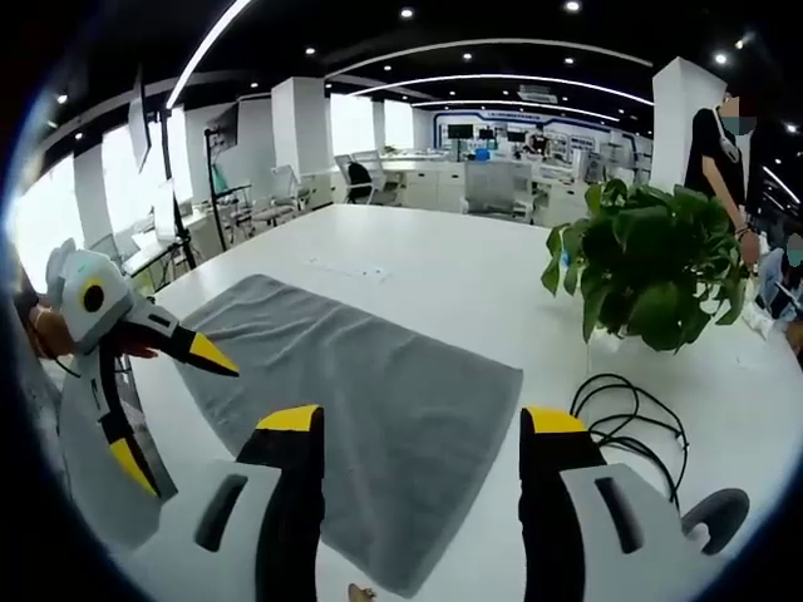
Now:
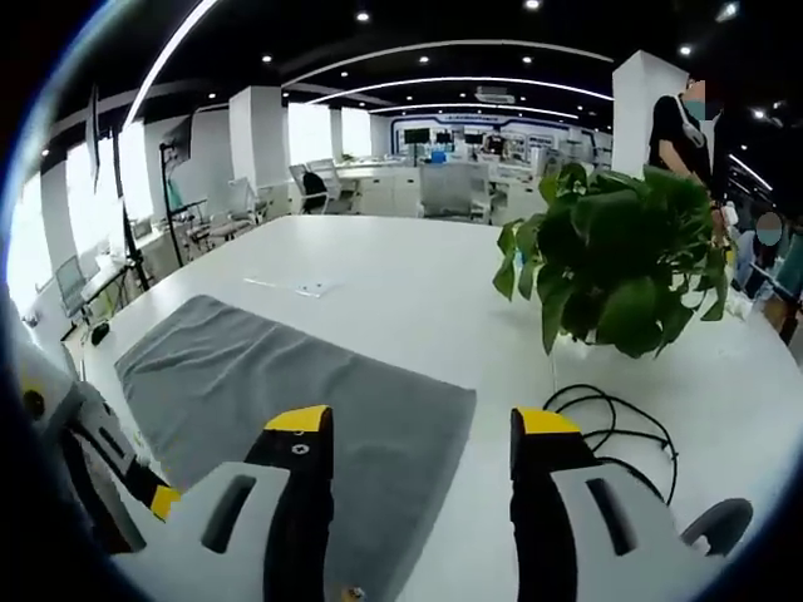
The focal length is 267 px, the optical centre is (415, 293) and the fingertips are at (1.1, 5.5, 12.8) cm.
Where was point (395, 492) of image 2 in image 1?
[453, 452]
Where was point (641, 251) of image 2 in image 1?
[670, 260]
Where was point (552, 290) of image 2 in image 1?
[593, 288]
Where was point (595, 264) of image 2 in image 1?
[629, 268]
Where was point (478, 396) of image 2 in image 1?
[524, 375]
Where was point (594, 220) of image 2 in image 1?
[631, 231]
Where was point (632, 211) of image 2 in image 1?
[663, 225]
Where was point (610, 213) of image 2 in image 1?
[644, 226]
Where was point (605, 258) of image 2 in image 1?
[638, 264]
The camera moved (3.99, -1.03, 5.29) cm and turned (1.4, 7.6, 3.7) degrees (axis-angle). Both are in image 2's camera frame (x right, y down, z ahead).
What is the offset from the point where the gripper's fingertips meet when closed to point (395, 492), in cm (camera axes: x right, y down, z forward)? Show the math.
Same point in image 1: (453, 452)
Lens distortion: too large to triangulate
Depth by eye ≈ 20.8 cm
Right of the camera ≈ -2.0 cm
Down from the camera ≈ 19.7 cm
From the fingertips = (right, down, depth) − fingertips = (-2.0, 19.7, 20.8) − (1.1, 5.5, 12.8) = (-3.1, 14.2, 8.0) cm
Would closing now pinch that exact spot? no
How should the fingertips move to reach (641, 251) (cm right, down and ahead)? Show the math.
Same point in image 1: (670, 260)
Lens distortion: too large to triangulate
Depth by eye ≈ 19.3 cm
Right of the camera ≈ 22.7 cm
Down from the camera ≈ -4.2 cm
From the fingertips = (right, down, depth) − fingertips = (22.7, -4.2, 19.3) − (1.1, 5.5, 12.8) = (21.6, -9.7, 6.5) cm
Would closing now pinch that exact spot? no
